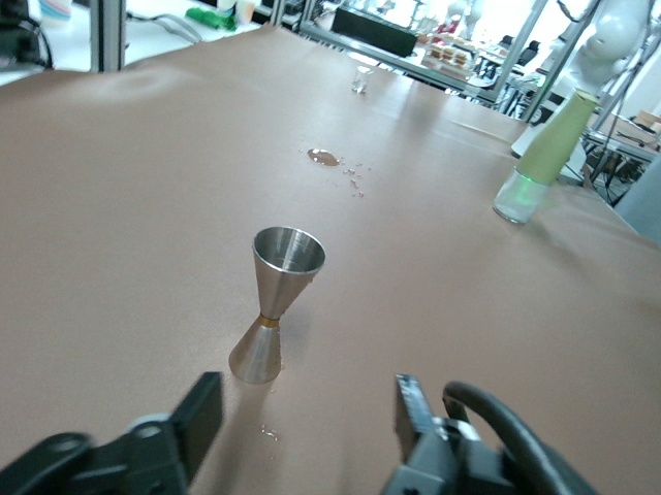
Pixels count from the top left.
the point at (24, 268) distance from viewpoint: 12.6 in
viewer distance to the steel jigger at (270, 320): 11.2 in
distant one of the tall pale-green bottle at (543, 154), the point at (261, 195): the tall pale-green bottle at (543, 154)
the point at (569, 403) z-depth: 15.6 in
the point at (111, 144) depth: 20.3 in
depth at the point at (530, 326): 19.1 in
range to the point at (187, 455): 4.9 in
